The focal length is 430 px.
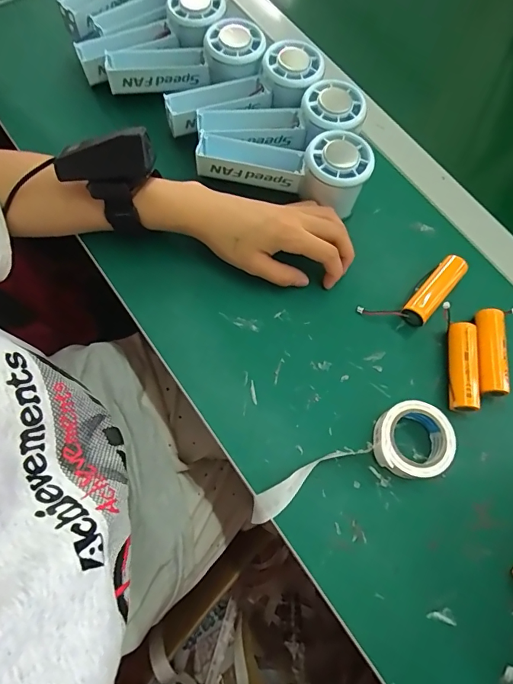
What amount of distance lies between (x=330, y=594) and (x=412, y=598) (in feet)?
0.192

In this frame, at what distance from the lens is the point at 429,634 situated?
0.296m

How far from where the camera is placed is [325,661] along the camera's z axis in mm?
787

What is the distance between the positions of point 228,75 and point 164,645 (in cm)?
66.2

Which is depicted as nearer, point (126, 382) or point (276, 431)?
point (276, 431)

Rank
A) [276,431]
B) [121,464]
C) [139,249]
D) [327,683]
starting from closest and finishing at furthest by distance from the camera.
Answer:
1. [121,464]
2. [276,431]
3. [139,249]
4. [327,683]

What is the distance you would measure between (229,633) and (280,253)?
737 mm

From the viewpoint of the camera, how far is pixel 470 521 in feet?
1.059

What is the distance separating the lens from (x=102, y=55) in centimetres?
41.3

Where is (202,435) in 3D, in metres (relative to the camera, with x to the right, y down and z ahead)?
(-0.065, 0.111, 0.516)

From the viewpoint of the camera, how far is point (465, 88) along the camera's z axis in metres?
0.964

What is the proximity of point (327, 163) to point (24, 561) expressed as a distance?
341mm

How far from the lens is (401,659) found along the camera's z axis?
28.9cm

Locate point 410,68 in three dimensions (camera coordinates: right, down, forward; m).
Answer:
(0.368, -0.653, 1.034)

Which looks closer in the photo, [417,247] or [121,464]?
[121,464]

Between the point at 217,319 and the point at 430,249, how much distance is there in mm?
210

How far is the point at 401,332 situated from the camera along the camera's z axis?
14.79 inches

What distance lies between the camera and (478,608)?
0.303m

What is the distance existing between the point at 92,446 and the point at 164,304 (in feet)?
0.425

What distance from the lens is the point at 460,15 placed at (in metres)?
0.823

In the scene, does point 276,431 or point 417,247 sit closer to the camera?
point 276,431

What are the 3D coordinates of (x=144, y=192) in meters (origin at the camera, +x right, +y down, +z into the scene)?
(-0.091, -0.121, 0.350)

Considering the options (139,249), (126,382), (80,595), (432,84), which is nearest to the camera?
(80,595)
